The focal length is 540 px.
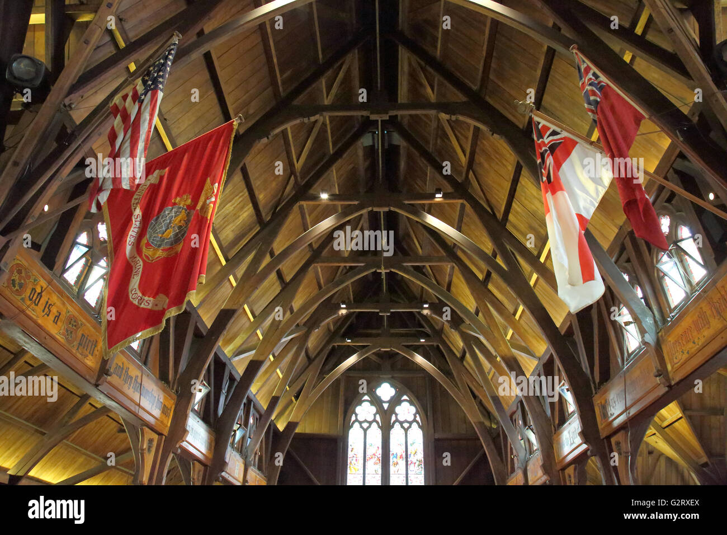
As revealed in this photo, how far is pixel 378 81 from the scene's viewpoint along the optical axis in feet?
37.2

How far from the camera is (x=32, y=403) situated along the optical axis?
34.1 feet

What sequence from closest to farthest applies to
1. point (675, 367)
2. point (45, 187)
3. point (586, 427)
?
point (45, 187) < point (675, 367) < point (586, 427)

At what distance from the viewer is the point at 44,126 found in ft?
18.9

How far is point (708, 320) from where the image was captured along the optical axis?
6328 millimetres

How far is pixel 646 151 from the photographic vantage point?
7.45 metres

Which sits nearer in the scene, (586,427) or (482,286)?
(586,427)

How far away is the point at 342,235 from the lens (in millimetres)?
15969

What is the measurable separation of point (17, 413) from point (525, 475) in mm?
12007

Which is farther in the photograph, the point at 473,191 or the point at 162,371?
the point at 473,191

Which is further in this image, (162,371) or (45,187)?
(162,371)

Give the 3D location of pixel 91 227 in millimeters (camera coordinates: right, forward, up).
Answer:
(-3767, 7508, 554)

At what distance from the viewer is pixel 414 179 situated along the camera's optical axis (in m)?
15.5

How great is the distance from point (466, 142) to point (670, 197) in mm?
5561

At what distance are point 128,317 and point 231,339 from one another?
27.9 ft

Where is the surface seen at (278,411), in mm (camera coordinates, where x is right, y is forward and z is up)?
(-2905, 18469, -4886)

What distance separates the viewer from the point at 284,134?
1158 cm

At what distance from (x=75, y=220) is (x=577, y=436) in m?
9.47

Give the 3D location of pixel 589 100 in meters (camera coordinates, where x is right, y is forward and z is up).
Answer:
(2.42, 5.81, 1.79)

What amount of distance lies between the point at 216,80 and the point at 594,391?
8674 millimetres

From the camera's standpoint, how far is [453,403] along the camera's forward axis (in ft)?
66.7

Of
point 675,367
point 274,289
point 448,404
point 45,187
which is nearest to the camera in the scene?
point 45,187

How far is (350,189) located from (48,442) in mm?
9799
